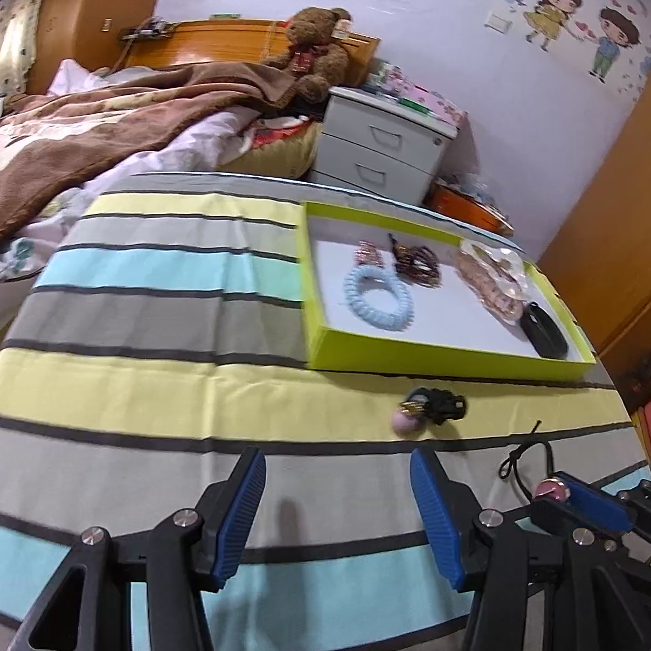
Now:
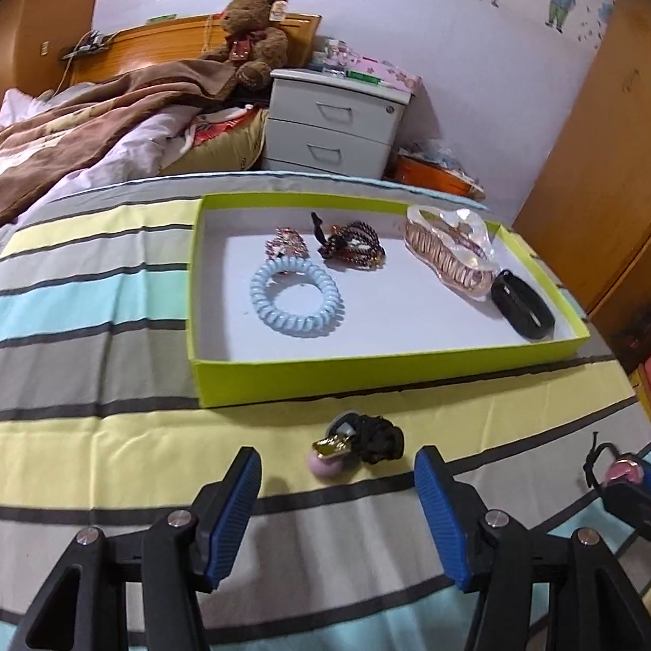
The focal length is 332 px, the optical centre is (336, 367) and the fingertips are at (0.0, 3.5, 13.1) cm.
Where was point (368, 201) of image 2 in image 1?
[430, 230]
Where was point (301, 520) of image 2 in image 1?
[383, 462]
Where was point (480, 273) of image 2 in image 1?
[514, 302]
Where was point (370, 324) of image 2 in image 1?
[433, 328]
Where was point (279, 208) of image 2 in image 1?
[362, 224]
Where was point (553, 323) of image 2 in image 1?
[566, 349]
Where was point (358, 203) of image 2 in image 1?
[422, 231]
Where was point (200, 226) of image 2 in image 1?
[305, 228]
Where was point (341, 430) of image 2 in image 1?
[416, 398]
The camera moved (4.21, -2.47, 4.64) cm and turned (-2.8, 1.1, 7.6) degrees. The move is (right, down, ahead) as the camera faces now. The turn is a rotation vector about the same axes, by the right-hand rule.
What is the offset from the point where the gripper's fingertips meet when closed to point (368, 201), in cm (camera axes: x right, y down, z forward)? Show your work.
Same point in image 1: (430, 230)
Lens distortion: too large to triangulate
Depth by eye ≈ 24.0 cm
Right of the camera ≈ 2.6 cm
Down from the camera ≈ -13.2 cm
From the fingertips = (right, down, depth) − fingertips = (2.6, -13.2, 24.0) − (0.0, 3.5, 13.1) = (2.6, -16.7, 10.9) cm
If I closed now, would that point be between the fingertips? no
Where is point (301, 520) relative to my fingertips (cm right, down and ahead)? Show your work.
Same point in image 1: (383, 462)
Lens distortion: small
Corrected for the turn = (383, 462) rotated by (2.8, -1.1, -7.6) degrees = (387, 438)
Shift in x = 387 − 301 = 86 px
Pixels from centre = 387 − 336 = 51 px
Depth = (focal length × move right − pixels from centre × move ahead) ÷ shift = (332 × 4.21 − 51 × 4.64) ÷ 86 = (1397.72 − 236.64) ÷ 86 = 1161.08 ÷ 86 = 13.5 cm
Right of the camera ≈ -1.5 cm
Down from the camera ≈ 6.8 cm
From the fingertips = (right, down, depth) − fingertips = (-1.5, 6.8, 13.5) − (0.0, 3.5, 13.1) = (-1.5, 3.3, 0.4) cm
If I closed now, would that point be between the fingertips? no
